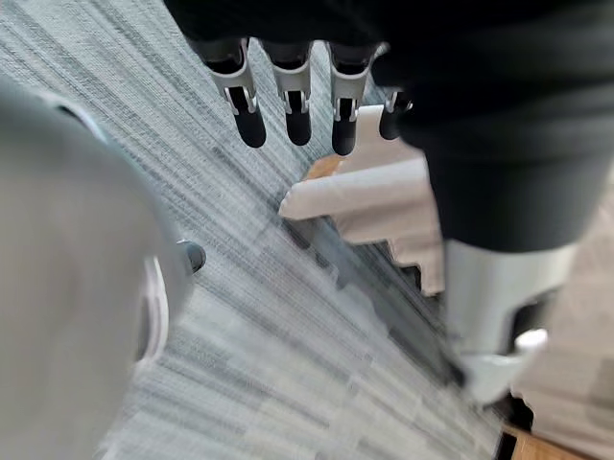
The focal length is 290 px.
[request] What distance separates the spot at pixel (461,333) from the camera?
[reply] 160 mm or so.
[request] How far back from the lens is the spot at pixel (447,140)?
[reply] 74 mm or so.
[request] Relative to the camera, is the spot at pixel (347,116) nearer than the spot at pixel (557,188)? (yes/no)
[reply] no
